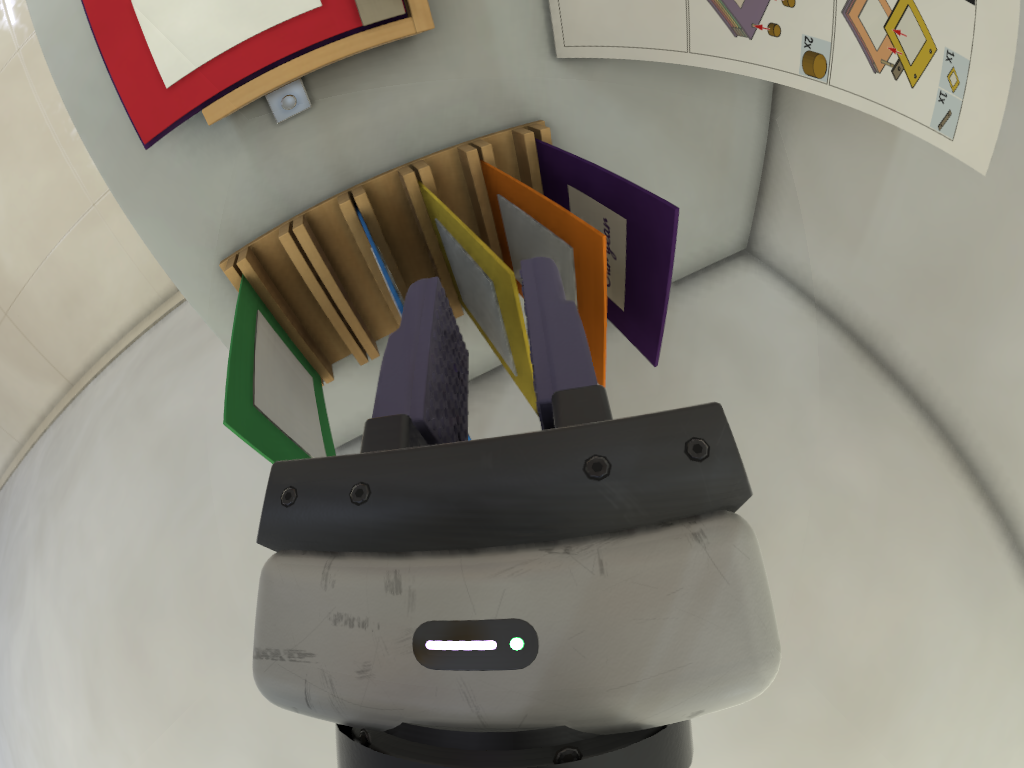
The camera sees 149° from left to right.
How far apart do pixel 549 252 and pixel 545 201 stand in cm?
3.2

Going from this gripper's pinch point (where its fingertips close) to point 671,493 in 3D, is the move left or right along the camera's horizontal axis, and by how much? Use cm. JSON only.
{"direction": "right", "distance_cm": 3.3}

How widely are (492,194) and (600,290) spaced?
0.120m

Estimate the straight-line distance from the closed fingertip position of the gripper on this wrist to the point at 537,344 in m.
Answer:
0.043

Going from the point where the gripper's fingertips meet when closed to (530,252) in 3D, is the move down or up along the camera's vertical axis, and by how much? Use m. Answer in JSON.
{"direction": "up", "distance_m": 0.058}

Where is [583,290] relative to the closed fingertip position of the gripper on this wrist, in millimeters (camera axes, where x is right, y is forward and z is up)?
(44, 68, 24)

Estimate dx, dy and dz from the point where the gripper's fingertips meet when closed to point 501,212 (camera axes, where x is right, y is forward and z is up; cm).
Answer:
(0.0, 11.5, 9.0)

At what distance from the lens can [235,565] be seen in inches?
12.89

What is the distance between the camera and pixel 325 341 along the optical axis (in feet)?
0.967

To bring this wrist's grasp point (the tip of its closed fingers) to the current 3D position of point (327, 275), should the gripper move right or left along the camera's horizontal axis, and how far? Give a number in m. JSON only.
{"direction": "left", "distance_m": 0.118}

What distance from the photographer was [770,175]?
37.6cm

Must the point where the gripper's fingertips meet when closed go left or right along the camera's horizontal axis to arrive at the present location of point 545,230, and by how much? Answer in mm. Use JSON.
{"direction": "right", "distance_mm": 25}

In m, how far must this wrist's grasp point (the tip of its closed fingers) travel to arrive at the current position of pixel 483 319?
0.113

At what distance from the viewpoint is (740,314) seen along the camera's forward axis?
0.417 meters

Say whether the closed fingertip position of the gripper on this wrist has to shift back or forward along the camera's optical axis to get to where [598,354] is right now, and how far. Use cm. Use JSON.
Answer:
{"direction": "forward", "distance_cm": 9.1}

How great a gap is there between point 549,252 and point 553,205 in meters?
0.034

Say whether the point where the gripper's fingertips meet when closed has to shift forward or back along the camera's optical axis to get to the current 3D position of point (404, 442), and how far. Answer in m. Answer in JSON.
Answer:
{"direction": "back", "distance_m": 0.049}

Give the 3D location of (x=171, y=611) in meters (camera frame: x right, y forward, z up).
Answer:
(-0.422, 0.292, -0.282)

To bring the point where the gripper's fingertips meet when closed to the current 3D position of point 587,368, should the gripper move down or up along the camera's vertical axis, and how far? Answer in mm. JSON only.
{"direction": "down", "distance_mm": 21}

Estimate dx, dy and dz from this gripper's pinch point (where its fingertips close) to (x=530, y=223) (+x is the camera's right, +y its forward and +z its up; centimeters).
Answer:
(1.7, 8.2, 6.8)
